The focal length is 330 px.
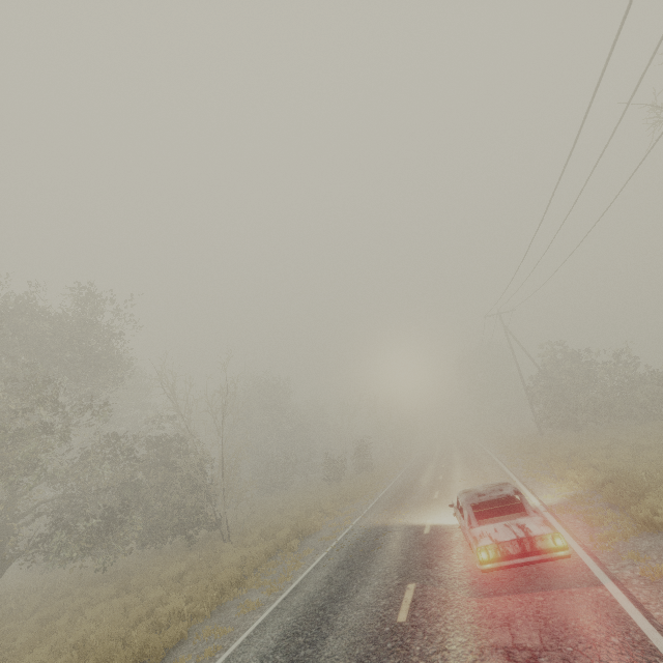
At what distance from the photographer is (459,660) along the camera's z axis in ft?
15.7

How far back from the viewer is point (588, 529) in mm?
8641

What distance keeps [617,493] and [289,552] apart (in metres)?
11.1

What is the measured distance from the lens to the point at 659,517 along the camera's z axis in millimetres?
7641

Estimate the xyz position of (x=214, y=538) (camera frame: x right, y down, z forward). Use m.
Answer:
(-6.88, 12.20, 19.56)

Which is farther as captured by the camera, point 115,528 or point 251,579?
point 115,528

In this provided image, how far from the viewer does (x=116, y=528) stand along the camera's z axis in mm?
15539

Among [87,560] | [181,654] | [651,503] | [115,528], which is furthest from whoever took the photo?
[87,560]

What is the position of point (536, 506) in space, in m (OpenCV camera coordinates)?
(6.83, 5.83, 11.06)

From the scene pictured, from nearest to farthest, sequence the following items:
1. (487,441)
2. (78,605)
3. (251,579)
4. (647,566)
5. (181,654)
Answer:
1. (647,566)
2. (181,654)
3. (251,579)
4. (78,605)
5. (487,441)

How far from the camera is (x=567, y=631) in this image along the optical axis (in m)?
4.92

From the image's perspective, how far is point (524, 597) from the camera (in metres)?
5.99

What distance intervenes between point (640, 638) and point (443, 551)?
4770 mm

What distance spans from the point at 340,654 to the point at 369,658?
59 centimetres

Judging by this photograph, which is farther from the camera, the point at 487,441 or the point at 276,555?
the point at 487,441

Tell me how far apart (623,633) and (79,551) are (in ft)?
59.3

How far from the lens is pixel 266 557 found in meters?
12.7

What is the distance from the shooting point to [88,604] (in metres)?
11.8

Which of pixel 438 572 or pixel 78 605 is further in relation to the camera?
pixel 78 605

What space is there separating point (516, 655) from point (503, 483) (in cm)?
413

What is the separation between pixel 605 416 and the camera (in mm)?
22797

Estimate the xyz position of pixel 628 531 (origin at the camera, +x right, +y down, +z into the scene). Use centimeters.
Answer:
(705, 476, 788)
